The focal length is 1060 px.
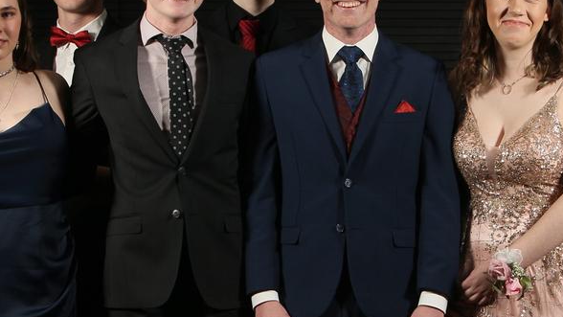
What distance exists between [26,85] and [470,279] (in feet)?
4.16

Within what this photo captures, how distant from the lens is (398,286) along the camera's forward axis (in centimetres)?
261

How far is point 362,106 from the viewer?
269cm

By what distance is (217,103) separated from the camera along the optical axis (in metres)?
2.78

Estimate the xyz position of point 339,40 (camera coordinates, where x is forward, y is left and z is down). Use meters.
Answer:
(2.74, -0.15, -0.30)

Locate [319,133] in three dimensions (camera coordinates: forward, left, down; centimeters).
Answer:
(266, -9, -6)

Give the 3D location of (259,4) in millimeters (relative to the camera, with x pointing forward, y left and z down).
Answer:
(3486, 70, -502)

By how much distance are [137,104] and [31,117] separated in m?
0.28

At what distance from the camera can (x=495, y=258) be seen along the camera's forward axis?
261cm

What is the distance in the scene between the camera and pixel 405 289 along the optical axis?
262 cm

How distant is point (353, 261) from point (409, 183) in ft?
0.80

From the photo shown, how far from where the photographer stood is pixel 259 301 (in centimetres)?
265

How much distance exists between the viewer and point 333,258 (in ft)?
8.58

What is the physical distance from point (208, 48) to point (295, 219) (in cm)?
52

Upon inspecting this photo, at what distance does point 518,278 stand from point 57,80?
1.33 metres

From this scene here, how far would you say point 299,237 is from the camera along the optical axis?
265 cm

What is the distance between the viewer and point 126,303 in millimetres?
2742

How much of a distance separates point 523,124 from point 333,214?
1.78 feet
